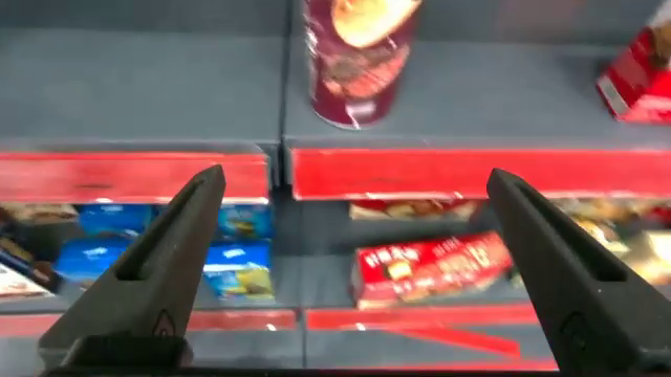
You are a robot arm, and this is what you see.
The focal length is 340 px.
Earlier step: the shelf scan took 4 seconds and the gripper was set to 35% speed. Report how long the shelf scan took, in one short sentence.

The shelf scan took 4 seconds.

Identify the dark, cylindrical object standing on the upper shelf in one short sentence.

It is a maroon can with a picture on its side.

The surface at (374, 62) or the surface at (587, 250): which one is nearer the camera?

the surface at (587, 250)

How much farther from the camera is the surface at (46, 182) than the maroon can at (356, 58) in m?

0.035 metres

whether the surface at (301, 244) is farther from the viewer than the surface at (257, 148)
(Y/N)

Y

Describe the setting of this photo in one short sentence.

Packaged goods are sitting on dark grey shelves.

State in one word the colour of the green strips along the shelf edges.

Red

